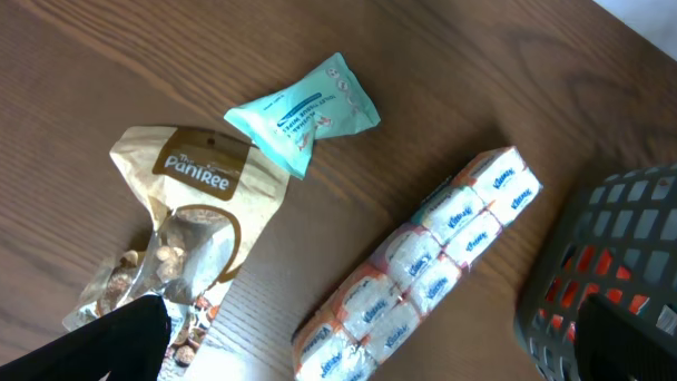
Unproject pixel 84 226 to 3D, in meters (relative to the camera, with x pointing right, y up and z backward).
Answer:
(-0.236, -0.034, -0.334)

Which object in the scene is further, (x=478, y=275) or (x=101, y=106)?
(x=478, y=275)

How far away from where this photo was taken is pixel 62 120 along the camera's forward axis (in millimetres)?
335

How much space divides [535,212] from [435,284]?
171 millimetres

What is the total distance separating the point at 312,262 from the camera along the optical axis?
36.3 cm

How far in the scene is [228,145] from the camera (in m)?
0.345

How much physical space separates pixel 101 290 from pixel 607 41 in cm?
58.3

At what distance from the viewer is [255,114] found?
0.317 metres

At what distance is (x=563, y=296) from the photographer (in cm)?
32.6

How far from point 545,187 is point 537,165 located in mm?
27

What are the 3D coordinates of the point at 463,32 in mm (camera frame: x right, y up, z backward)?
(139, 175, -397)

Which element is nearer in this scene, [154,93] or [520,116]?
[154,93]

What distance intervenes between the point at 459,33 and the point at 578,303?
0.963 feet

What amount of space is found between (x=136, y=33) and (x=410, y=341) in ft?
1.347

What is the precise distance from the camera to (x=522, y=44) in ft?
1.334

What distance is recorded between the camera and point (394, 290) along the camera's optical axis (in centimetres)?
30.3

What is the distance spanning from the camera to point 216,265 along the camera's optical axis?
33.6 cm

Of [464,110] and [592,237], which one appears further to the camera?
[464,110]

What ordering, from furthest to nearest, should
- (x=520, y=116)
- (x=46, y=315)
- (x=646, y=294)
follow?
(x=520, y=116) > (x=46, y=315) > (x=646, y=294)

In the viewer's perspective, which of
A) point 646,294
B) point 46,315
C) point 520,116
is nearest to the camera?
point 646,294

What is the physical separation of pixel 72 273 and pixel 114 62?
200 mm

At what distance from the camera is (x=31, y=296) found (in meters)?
0.326

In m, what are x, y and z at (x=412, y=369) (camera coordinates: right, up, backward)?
(0.077, -0.186, -0.374)
